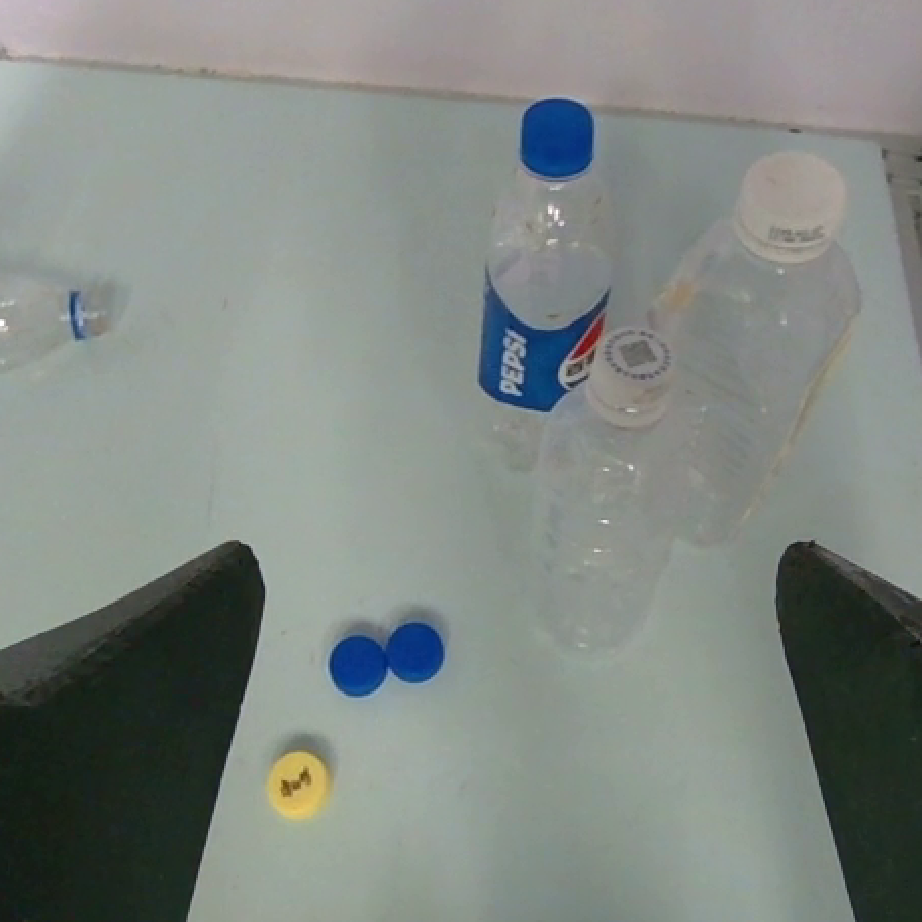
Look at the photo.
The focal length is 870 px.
Which edge of the image, left or right, should be trimmed inward to remove the small blue cap at (413, 643) while keeping the white cap at (787, 219)?
Left
Suppose an object were set at the exact midpoint of the white cap at (787, 219) and the small blue cap at (413, 643). Would it show up right of the white cap at (787, 219) in the image?
No
After turning the picture upside down, would the white cap at (787, 219) end up nearer the bottom edge than the small blue cap at (413, 643)?
Yes
